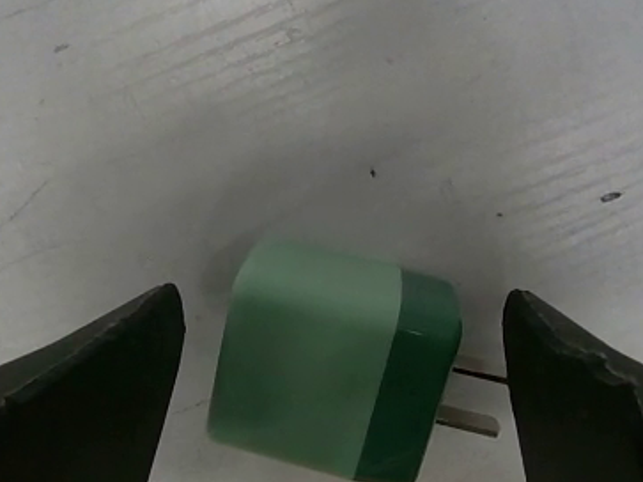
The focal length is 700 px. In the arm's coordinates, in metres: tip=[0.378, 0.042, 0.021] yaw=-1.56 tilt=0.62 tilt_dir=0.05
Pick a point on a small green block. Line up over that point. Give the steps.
Small green block: at (340, 344)
Going straight down, the gripper lands at: (341, 307)
Gap right in the picture ≈ 0.002 m
Gap up in the picture ≈ 0.000 m
Picture right, in the arm's axes = (cos(yaw), sin(yaw)) = (cos(-1.56), sin(-1.56)) = (0.011, -1.000)
Picture up, in the arm's axes = (-sin(yaw), cos(yaw)) = (1.000, 0.011)
Move = gap right × picture right + gap up × picture up = 0.002 × (0.011, -1.000) + 0.000 × (1.000, 0.011) = (0.000, -0.002) m
New position = tip + move = (0.378, 0.042) + (0.000, -0.002) = (0.378, 0.040) m
Length of the move = √(0.000² + (-0.002)²) = 0.002 m
Lined up before moving (within 0.02 m)? 0.002 < 0.02, so yes
